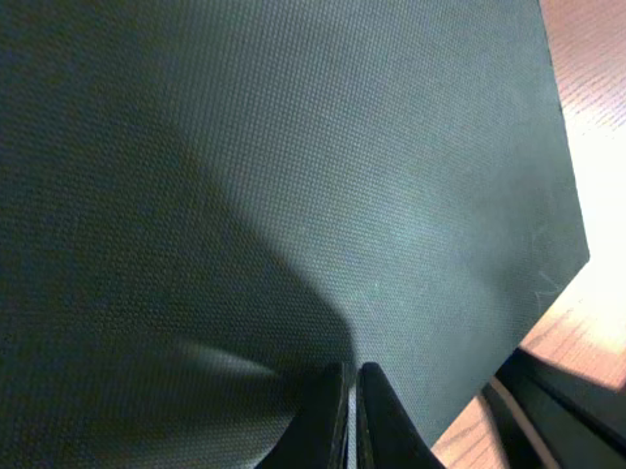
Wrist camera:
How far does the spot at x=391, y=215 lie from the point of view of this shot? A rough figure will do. The camera is separated from the spot at x=391, y=215 by 4 in.
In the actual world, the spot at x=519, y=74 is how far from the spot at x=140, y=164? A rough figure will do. In the real scene, the spot at x=519, y=74 and the spot at x=140, y=164 are separated by 5 in, point to point.
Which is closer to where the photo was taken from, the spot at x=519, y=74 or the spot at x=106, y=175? Of the spot at x=519, y=74 and the spot at x=106, y=175, the shallower in depth is the spot at x=106, y=175.
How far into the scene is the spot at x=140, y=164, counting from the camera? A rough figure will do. The spot at x=140, y=164 lies at roughly 3 in from the camera.
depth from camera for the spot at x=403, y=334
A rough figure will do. The picture puts the spot at x=403, y=334 at a depth of 4 in.
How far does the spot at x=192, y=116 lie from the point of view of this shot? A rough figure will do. Seen from the camera, the spot at x=192, y=116 lies at a depth of 3 in.
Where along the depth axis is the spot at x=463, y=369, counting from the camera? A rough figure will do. In this image, the depth of the spot at x=463, y=369 is roughly 5 in.
